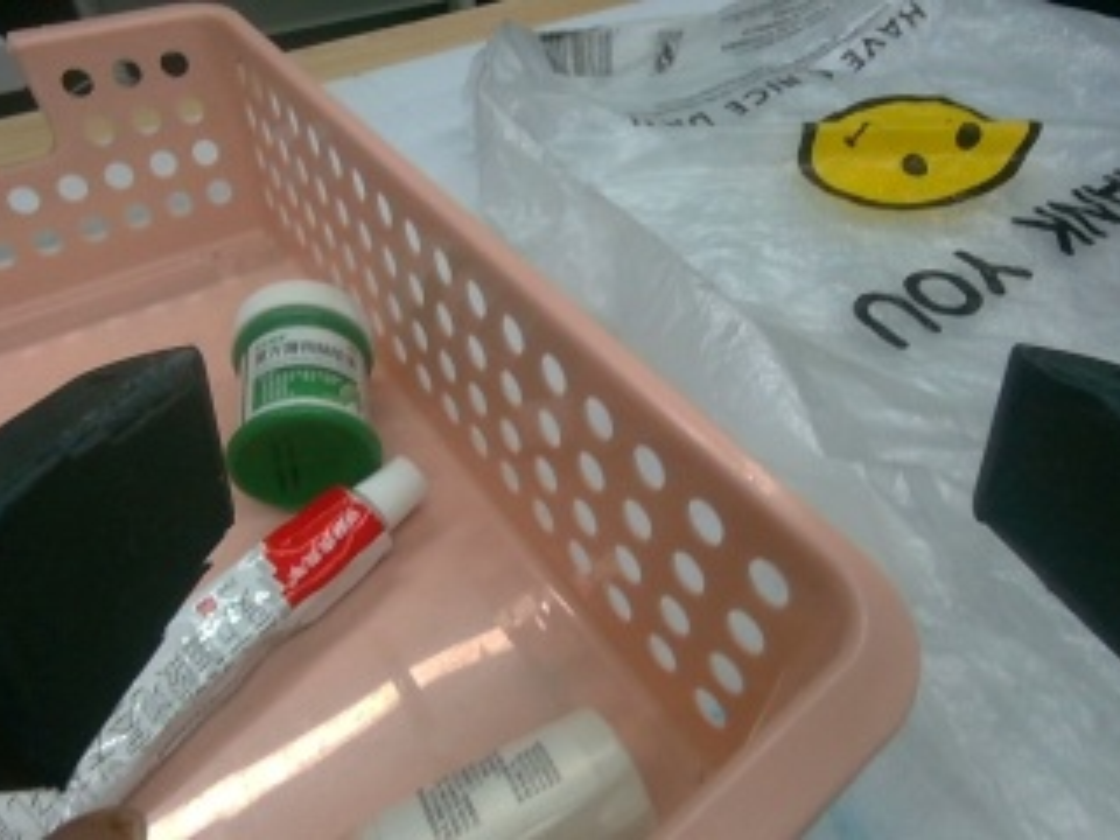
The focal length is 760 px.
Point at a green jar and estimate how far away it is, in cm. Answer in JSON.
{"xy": [295, 386], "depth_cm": 19.4}
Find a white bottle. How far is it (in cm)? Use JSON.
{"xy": [523, 789], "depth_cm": 13.7}
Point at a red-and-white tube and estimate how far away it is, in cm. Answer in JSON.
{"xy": [236, 631], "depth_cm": 17.4}
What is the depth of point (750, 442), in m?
0.237
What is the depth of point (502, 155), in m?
0.329
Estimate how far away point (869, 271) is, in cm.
29.2
